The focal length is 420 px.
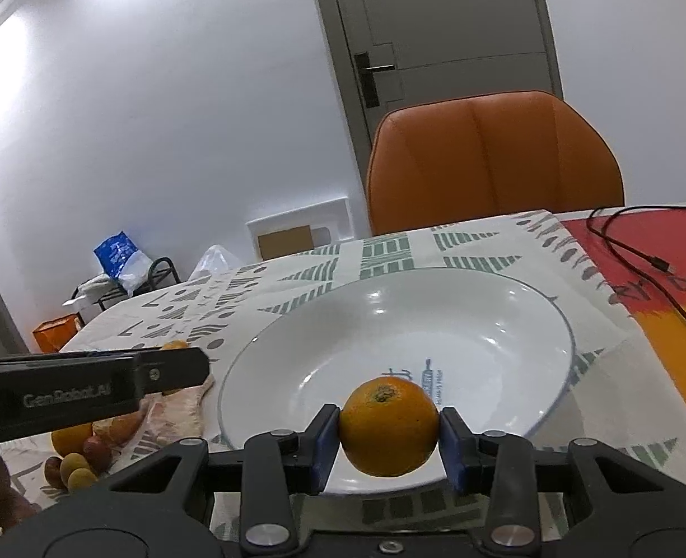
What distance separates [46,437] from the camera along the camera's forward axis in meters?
0.301

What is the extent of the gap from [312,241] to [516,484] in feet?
5.681

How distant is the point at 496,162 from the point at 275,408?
2.119 ft

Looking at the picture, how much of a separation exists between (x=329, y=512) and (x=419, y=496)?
0.045 metres

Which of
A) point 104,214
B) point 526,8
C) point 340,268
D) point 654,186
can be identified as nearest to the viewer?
point 340,268

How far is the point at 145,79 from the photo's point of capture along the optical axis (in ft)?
5.272

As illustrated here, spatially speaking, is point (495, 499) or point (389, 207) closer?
point (495, 499)

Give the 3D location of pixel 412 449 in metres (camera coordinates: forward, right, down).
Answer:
(0.114, 0.020, 0.050)

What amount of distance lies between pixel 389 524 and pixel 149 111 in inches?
77.70

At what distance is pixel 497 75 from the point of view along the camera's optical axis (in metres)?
1.431

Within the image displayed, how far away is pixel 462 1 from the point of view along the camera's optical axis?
133.3 centimetres

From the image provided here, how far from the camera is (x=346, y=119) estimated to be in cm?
159.5

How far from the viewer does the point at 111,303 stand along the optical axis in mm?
1967

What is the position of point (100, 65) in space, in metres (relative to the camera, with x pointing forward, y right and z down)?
(1.584, -1.199, -1.048)

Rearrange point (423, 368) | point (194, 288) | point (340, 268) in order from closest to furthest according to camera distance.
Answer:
point (423, 368) → point (340, 268) → point (194, 288)

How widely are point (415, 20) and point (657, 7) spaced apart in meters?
0.965

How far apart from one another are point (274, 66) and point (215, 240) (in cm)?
81.5

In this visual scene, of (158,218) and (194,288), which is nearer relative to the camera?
(194,288)

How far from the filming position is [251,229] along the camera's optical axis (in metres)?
1.799

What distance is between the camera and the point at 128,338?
1.516 ft

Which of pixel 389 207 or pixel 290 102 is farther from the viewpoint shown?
pixel 290 102

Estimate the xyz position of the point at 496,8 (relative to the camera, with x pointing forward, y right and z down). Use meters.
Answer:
(1.318, 0.561, -1.086)

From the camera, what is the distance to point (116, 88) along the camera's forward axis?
162.9 cm
